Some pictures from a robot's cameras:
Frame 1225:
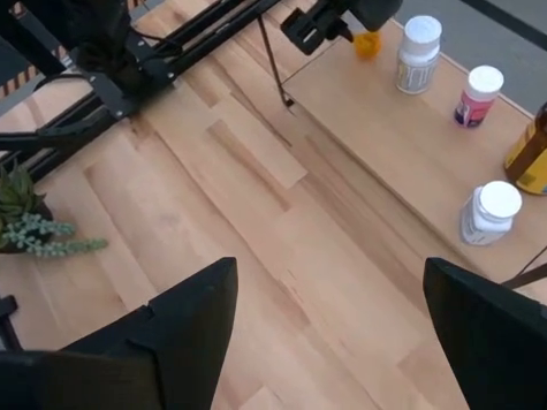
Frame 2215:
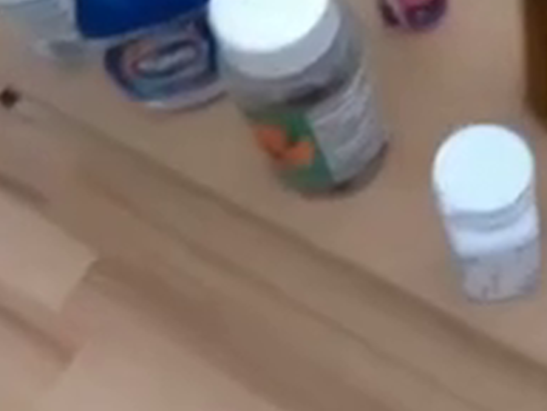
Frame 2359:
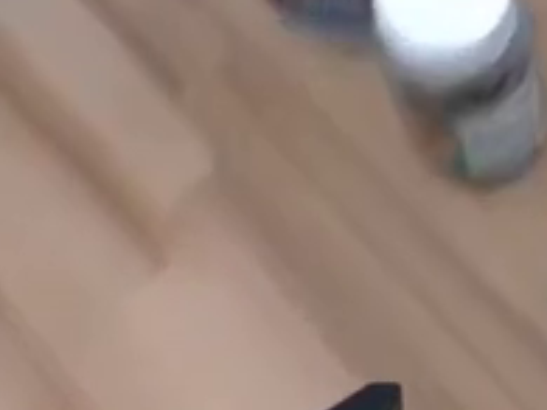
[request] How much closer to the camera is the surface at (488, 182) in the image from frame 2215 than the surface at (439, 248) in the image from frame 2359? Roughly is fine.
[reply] 11 cm
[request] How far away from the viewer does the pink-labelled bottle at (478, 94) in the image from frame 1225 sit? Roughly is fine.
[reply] 41 cm
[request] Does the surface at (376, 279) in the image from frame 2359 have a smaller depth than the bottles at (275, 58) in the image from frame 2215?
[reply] no
